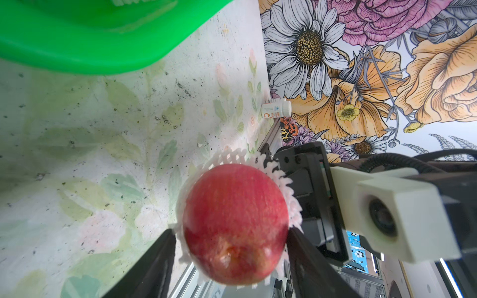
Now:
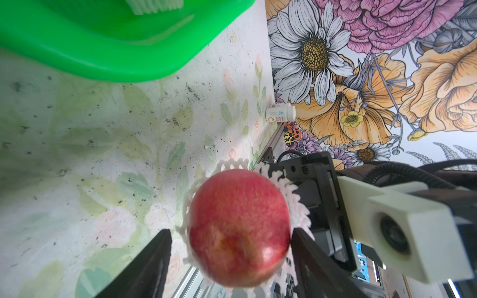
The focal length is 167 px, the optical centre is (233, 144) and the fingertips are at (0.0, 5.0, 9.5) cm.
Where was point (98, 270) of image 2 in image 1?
[85, 277]
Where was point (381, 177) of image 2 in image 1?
[375, 167]
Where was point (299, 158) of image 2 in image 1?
[293, 149]
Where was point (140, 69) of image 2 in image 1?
[119, 60]
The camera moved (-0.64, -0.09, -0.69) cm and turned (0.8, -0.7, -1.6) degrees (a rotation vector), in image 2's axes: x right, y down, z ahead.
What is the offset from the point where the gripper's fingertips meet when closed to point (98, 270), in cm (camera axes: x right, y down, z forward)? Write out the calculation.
In image 1: (85, 277)
Lens distortion: small
Without the rotation = (85, 277) rotated by (-0.8, 0.7, 1.6) degrees = (83, 275)
Parallax in x = 83 - 98 = -15 px
Pixels from centre = 83 - 233 = -150 px
Depth = (focal length × move right - pixels from centre × move ahead) / parallax = (167 × (-0.64) - (-150) × (-0.69)) / (-15) = (-106.88 - 103.5) / (-15) = -210.38 / (-15) = 14.0 cm
Right of the camera ≈ -11.3 cm
Down from the camera ≈ 9.9 cm
Offset = (right, down, depth) - fingertips = (-11.3, 9.9, 14.0) - (0.0, 5.0, 9.5) = (-11.3, 4.9, 4.5) cm
Is that point where the fingertips would close? no
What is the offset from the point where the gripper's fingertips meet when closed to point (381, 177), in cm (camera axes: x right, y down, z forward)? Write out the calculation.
In image 1: (375, 167)
Lens distortion: small
Without the rotation = (375, 167) rotated by (-0.8, 0.7, 1.6) degrees = (378, 174)
Parallax in x = 378 - 381 = -3 px, too small to triangulate
Depth by eye ≈ 15.3 cm
Right of the camera ≈ 13.6 cm
Down from the camera ≈ 2.8 cm
Offset = (right, down, depth) - fingertips = (13.6, 2.8, 15.3) - (0.0, 5.0, 9.5) = (13.6, -2.2, 5.8) cm
Is that point where the fingertips would close? no
